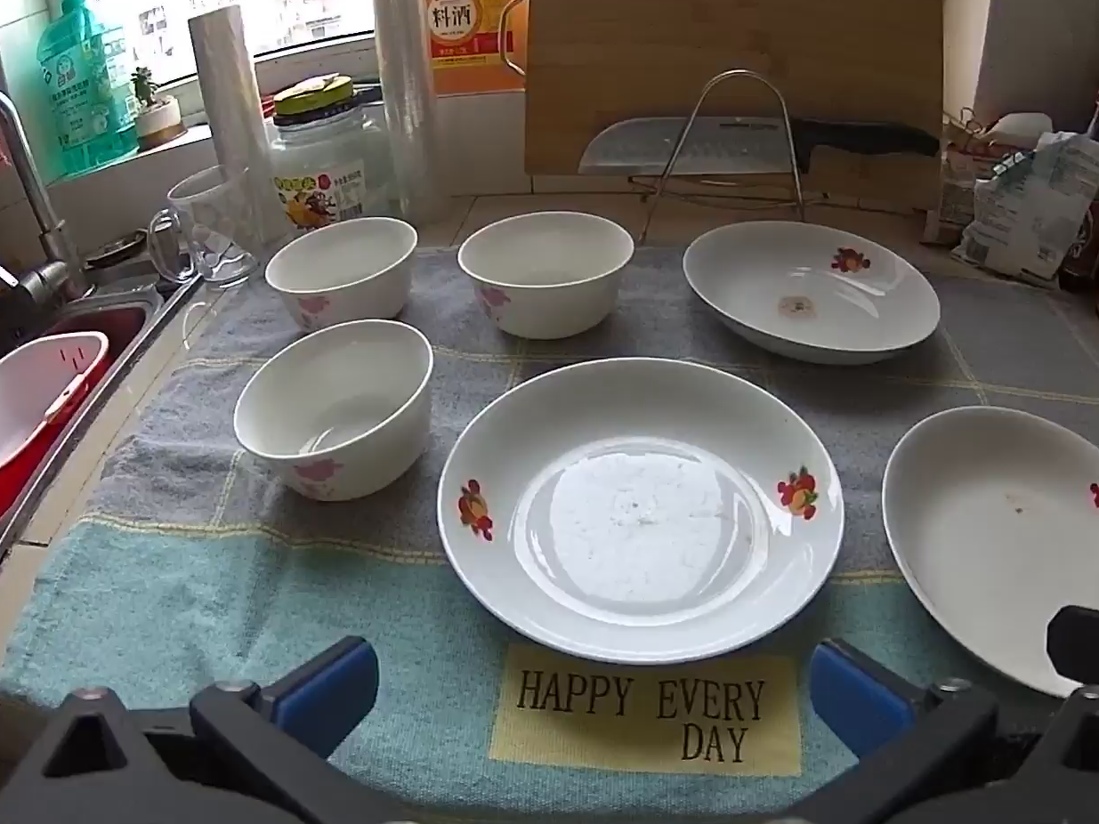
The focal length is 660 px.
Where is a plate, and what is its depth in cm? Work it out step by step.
Position in the image: (629, 509)
Edges: (438, 511), (842, 511)
Size in the image = 842 - 438 = 404 px
Physical size ~ 17.7 cm
Depth = focal length * physical size / size in the image = 660 * 17.7 / 404 = 28.9 cm
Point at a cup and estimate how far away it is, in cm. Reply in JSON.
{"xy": [209, 220], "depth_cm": 45.8}
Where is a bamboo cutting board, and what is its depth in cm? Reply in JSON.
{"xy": [644, 3], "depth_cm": 43.0}
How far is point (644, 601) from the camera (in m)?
0.278
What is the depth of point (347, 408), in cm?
36.0
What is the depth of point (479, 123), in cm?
55.4
